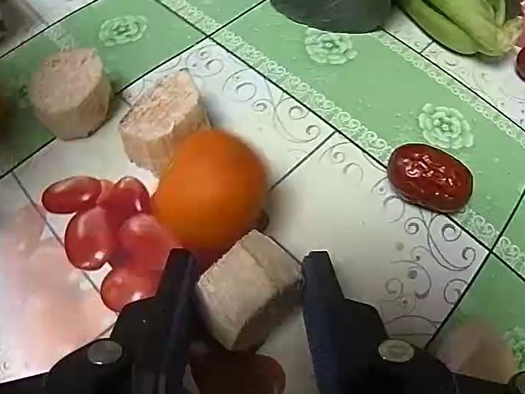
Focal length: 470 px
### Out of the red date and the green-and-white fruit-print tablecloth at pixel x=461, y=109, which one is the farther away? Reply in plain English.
The green-and-white fruit-print tablecloth is the more distant one.

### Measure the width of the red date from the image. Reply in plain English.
The red date: about 19 mm.

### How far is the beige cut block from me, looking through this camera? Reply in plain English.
The camera is 104 mm from the beige cut block.

